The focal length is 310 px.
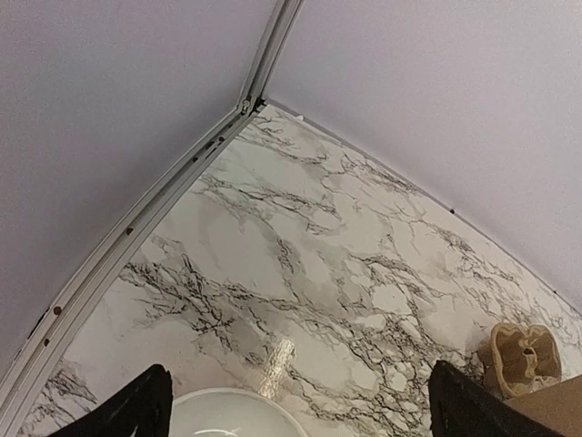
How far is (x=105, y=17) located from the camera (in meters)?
0.139

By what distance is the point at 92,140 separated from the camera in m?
0.201

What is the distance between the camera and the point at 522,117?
1.274 ft

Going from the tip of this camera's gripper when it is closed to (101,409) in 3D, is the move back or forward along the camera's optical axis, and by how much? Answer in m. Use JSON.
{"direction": "back", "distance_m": 0.032}

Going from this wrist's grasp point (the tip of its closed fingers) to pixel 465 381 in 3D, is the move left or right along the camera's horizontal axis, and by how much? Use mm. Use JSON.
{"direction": "right", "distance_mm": 48}

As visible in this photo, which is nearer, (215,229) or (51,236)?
(51,236)

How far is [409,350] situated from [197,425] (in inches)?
9.43

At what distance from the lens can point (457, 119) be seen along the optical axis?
0.437 m

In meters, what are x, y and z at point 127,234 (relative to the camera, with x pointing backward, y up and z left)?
(-0.313, -0.011, 0.192)

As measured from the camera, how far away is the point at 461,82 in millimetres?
395

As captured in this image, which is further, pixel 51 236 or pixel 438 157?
pixel 438 157

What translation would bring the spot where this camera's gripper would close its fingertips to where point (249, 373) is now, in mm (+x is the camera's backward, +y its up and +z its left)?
(-144, -73, 41)

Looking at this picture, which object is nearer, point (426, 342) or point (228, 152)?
point (426, 342)

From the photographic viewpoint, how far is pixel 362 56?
42.4cm

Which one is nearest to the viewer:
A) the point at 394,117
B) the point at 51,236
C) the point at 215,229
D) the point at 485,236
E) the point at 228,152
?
the point at 51,236

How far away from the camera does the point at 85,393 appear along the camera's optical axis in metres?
0.173

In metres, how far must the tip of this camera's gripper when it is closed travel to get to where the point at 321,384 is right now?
0.187

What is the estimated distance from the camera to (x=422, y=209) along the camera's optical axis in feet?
1.575

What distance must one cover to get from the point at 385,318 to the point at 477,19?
43.2 centimetres

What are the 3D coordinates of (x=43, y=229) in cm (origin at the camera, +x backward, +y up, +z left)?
(-18.4, -0.4, 19.8)

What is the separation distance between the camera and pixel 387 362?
29.2 cm

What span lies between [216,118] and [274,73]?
0.131 m

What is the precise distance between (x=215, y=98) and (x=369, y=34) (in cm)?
25.2

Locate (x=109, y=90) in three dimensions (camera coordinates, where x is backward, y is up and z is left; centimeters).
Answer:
(-18.9, 10.2, 14.3)

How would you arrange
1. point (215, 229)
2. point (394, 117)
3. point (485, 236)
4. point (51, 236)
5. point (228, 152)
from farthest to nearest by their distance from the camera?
point (485, 236), point (394, 117), point (228, 152), point (215, 229), point (51, 236)

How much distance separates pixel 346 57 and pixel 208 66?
226 millimetres

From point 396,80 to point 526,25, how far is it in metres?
0.233
